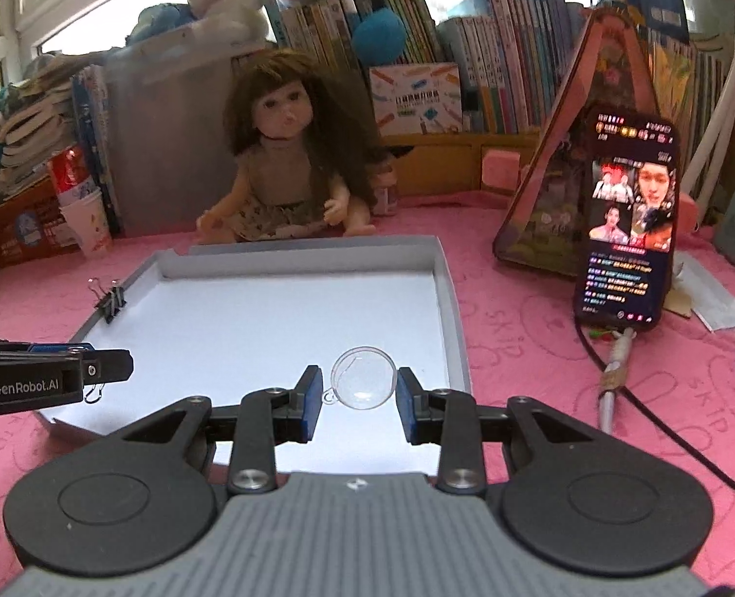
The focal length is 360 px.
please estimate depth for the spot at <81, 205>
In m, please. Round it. approximately 0.40 metres
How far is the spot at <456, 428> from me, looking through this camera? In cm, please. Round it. approximately 8 centimetres
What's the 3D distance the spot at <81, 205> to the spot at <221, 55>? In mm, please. approximately 300 millimetres
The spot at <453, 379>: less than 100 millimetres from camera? nope
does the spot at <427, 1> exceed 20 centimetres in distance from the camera yep
